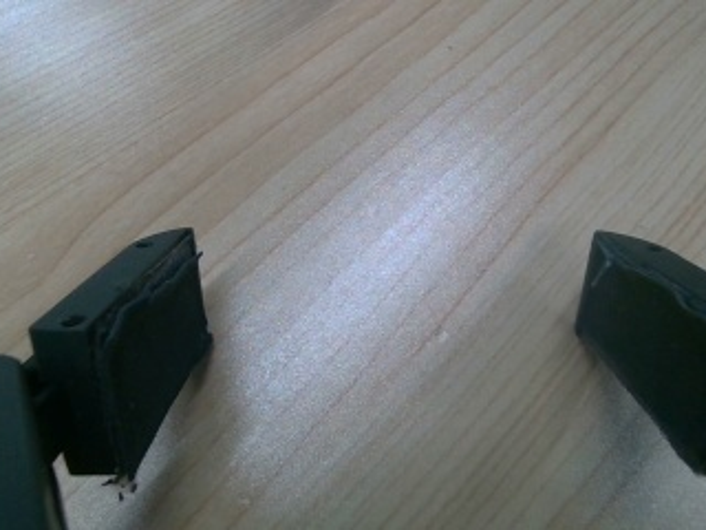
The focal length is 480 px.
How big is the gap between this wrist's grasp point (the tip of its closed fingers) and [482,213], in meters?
0.024

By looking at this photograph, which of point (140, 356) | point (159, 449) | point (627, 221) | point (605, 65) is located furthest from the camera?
point (605, 65)

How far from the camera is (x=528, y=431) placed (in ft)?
0.309

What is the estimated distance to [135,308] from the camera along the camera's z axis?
68mm

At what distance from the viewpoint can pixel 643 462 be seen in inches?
3.60

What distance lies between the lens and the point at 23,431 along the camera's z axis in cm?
5.2

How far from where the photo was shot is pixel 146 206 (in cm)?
11.5

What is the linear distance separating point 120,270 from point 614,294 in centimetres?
8.1

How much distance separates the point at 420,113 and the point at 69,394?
103mm

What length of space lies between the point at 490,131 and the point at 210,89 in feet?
0.250

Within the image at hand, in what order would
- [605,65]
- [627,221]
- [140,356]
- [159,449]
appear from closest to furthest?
[140,356]
[159,449]
[627,221]
[605,65]

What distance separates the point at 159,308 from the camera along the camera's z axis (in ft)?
0.246

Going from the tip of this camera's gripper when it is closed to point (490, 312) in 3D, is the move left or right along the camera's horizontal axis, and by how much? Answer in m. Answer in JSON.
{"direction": "right", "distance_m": 0.018}

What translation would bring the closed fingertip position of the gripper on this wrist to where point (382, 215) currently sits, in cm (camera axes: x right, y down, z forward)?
(-0.5, -1.4, 0.3)

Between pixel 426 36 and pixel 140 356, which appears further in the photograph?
pixel 426 36

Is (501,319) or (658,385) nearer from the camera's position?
(658,385)

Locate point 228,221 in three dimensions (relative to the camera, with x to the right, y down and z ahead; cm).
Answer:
(-2.9, -1.0, 11.4)

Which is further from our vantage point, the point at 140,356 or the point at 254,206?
the point at 254,206

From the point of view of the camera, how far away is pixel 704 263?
10.9 cm

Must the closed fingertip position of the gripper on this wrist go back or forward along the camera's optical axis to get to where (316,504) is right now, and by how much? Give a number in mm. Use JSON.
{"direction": "back", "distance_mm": 22}

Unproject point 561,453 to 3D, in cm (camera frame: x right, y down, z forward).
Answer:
(4.1, 3.7, 9.2)

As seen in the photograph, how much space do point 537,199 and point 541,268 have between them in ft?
0.061

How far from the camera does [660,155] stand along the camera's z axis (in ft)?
0.400

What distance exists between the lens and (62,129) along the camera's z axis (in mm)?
125

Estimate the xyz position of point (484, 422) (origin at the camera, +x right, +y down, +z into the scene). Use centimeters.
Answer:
(2.6, 3.1, 9.5)

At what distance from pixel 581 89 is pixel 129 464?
13.8 cm
